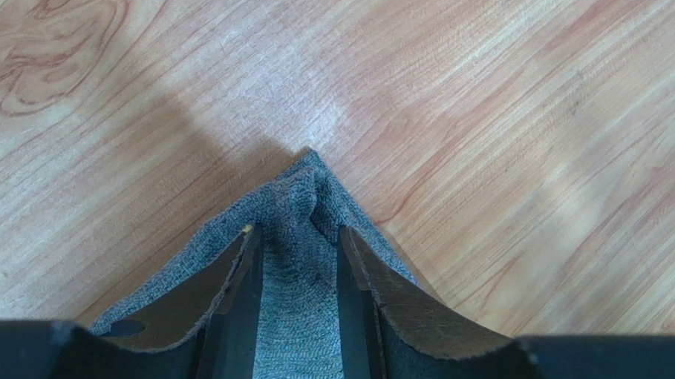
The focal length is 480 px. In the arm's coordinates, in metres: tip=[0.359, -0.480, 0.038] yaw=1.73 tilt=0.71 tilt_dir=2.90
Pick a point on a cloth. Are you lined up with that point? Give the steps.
Cloth: at (300, 205)
Going straight down, the gripper lands at: (285, 222)
Offset right in the image: about 0.005 m
Offset up in the image: about 0.006 m
Image right, in the arm's axes = (cos(yaw), sin(yaw)) = (cos(1.73), sin(1.73)) = (-0.159, 0.987)
Image up, in the arm's axes = (-sin(yaw), cos(yaw)) = (-0.987, -0.159)
Move = offset right * image right + offset up * image up = 0.005 * (-0.159, 0.987) + 0.006 * (-0.987, -0.159) = (-0.007, 0.004) m
Goal = tip + move = (0.359, -0.480) + (-0.007, 0.004) = (0.352, -0.476) m
Distance to move = sqrt((-0.007)^2 + 0.004^2) = 0.008 m
Lined up (within 0.02 m)? 0.008 < 0.02, so yes
